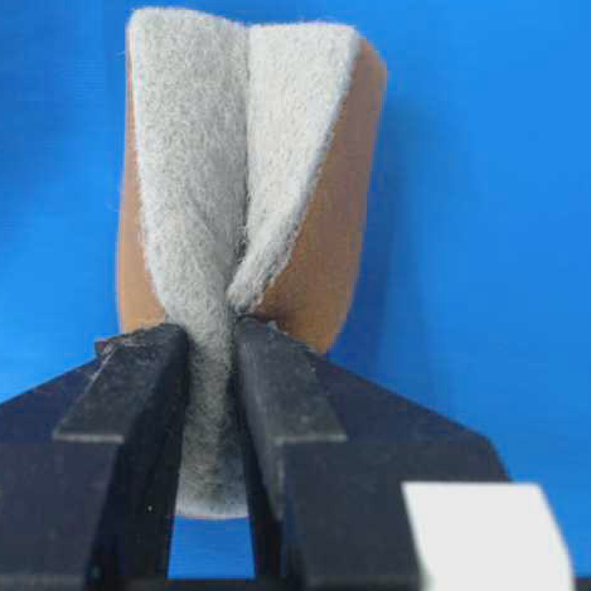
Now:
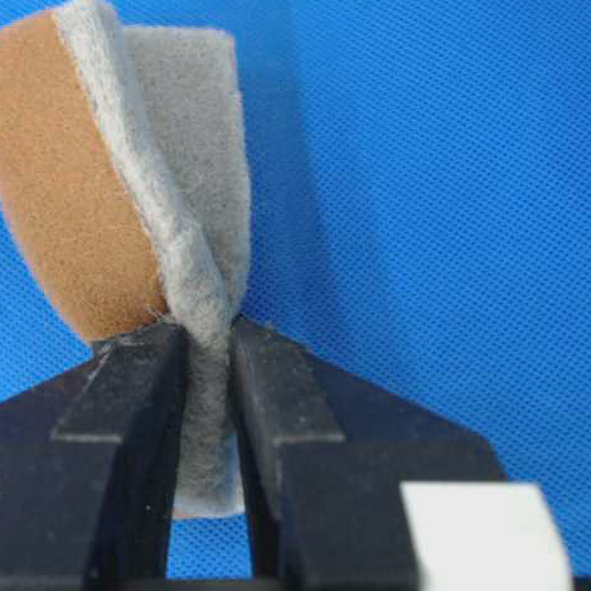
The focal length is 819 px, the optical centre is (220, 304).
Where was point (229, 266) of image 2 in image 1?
moved
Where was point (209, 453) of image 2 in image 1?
moved
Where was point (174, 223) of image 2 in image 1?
moved
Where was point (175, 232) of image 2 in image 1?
moved
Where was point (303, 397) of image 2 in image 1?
on the gripper
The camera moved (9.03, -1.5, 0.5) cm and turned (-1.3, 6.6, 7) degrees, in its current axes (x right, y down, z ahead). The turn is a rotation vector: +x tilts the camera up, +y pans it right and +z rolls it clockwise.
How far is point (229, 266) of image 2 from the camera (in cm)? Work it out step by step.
Same point in image 1: it moved, so can't triangulate
Depth ≈ 16.2 cm
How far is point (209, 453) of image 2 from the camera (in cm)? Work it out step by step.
Same point in image 1: it moved, so can't triangulate
Depth ≈ 15.9 cm
